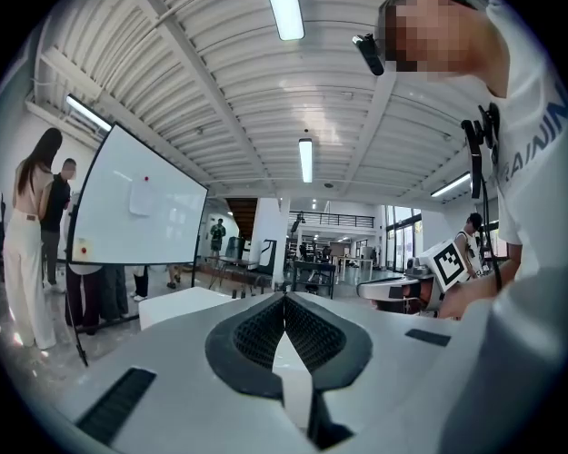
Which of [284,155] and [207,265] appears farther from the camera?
[207,265]

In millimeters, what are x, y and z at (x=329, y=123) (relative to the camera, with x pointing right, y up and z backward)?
(665, 1511, -1669)

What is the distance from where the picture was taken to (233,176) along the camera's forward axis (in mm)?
3657

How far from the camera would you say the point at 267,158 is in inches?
108.41

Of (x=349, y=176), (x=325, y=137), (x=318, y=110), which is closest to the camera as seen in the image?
(x=318, y=110)

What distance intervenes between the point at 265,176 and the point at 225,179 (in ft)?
4.59

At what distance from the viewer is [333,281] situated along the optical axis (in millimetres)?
3049

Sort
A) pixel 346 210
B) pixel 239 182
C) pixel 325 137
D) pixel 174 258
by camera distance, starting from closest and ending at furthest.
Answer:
pixel 174 258 → pixel 325 137 → pixel 239 182 → pixel 346 210

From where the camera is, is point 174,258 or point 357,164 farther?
point 357,164

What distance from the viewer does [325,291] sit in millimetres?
3467

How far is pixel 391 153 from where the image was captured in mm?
1947

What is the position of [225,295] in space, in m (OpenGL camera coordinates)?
(-0.617, -0.732, -1.311)

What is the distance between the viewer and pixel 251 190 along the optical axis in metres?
4.25

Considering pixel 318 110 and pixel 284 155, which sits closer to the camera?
pixel 318 110

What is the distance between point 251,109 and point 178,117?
1.28 metres

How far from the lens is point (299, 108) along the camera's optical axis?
148.9cm

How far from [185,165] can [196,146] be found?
2.397 ft

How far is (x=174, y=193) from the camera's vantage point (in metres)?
1.09

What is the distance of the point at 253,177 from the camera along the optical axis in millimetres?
3631

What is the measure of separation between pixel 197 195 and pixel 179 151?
2190mm

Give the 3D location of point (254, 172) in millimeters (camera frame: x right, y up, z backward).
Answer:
(-784, 1414, -3393)

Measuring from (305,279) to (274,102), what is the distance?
12.514ft

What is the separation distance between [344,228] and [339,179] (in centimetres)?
237.1
